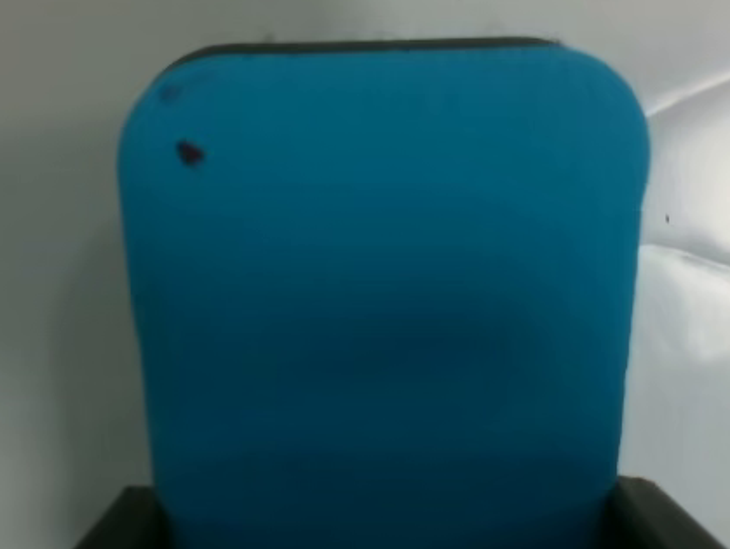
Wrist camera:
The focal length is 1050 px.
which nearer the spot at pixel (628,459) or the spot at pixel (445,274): spot at pixel (445,274)
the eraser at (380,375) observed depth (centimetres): 11.4
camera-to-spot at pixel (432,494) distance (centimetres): 11.8
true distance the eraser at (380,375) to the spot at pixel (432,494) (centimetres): 1.6
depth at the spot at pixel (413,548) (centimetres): 11.9
